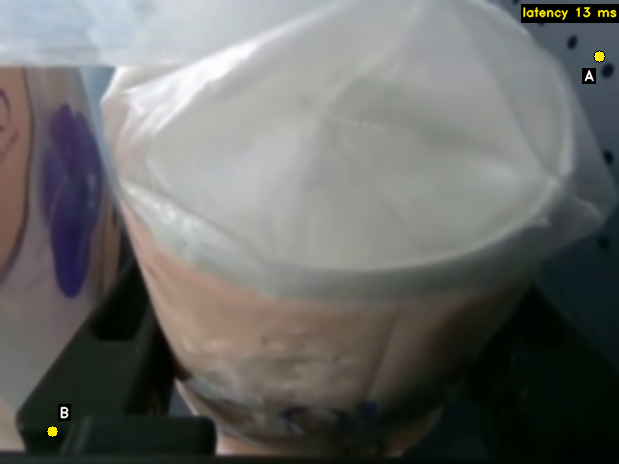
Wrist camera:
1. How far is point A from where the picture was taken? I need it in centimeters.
It's about 20.4 cm away.
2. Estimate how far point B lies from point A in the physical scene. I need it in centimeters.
~24.4 cm
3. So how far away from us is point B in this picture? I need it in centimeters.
It's about 6.5 cm away.
